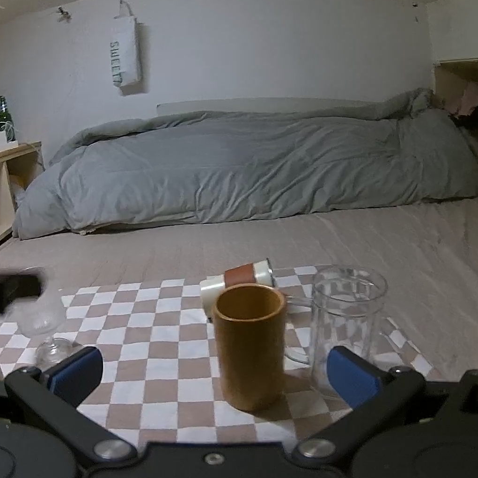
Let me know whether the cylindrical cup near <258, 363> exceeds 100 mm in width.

no

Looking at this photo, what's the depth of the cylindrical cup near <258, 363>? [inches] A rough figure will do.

13 in, roughly.

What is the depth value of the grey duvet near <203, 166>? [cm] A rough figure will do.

Approximately 116 cm.

